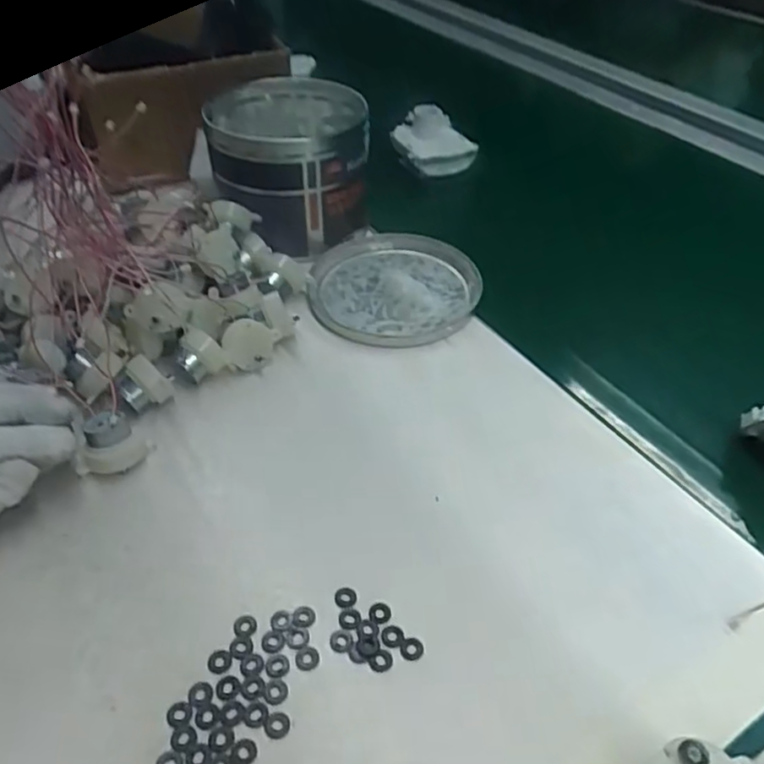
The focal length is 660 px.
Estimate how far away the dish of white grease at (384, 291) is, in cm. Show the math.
Edges: (307, 289), (483, 289)
True size: about 13.8 cm
Size in pixels = 483 - 307 = 176 px
Distance from the camera = focal length * true size / size in pixels = 660 * 13.8 / 176 = 51.8 cm
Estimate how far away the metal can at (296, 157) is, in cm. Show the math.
Edges: (290, 77), (290, 256)
True size: about 15.1 cm
Size in pixels = 256 - 77 = 179 px
Distance from the camera = focal length * true size / size in pixels = 660 * 15.1 / 179 = 55.7 cm
